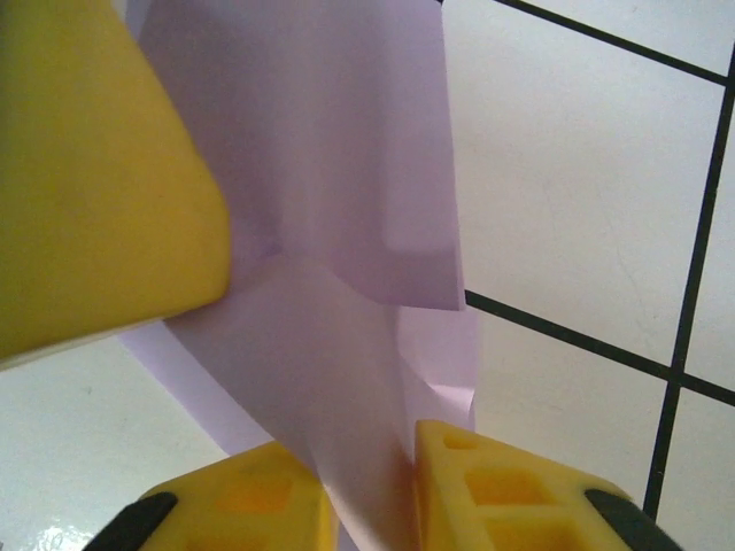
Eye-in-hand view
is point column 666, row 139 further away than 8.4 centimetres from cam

yes

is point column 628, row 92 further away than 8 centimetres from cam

yes

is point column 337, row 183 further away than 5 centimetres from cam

yes

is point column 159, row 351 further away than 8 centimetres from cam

yes

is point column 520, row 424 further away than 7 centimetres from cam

yes

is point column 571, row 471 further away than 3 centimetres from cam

yes

